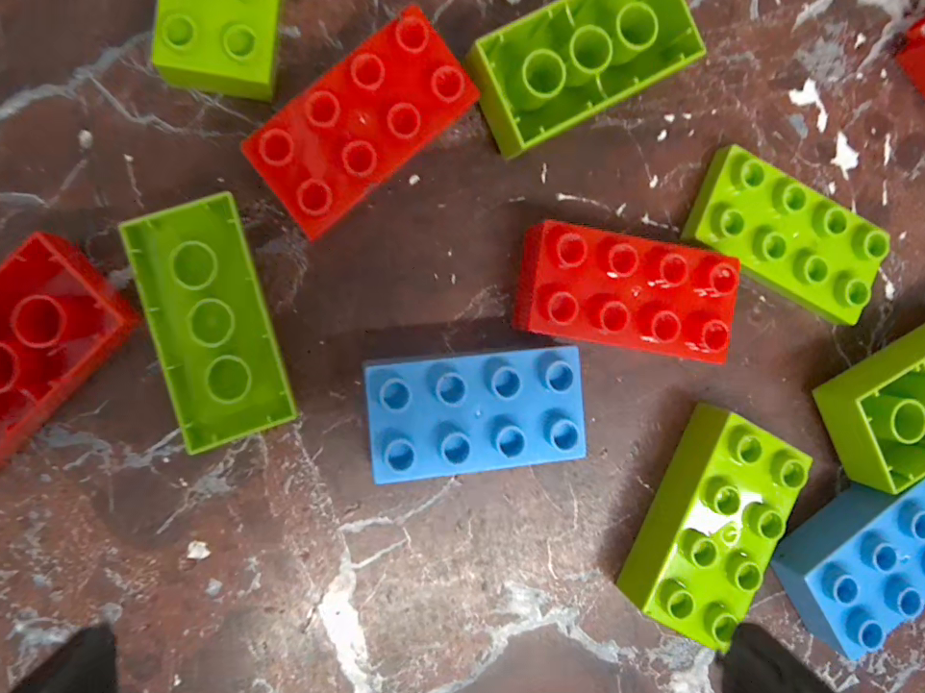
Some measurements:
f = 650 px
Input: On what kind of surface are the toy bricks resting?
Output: The toy bricks are resting on a reddish-brown surface with whitish veins.
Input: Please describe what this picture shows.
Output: The picture shows red, green and blue toy building bricks scattered on a reddish-brown, marble-like surface with pale veins, some with their studs facing up and others showing their hollow undersides.
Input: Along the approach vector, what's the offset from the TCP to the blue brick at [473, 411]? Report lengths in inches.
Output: 3.6
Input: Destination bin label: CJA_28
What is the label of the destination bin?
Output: The destination bin label is CJA_28.
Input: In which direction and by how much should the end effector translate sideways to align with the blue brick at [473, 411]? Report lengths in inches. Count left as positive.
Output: -0.7
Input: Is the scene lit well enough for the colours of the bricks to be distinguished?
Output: Yes, the scene is lit well enough for the colours of the bricks to be clearly distinguished.
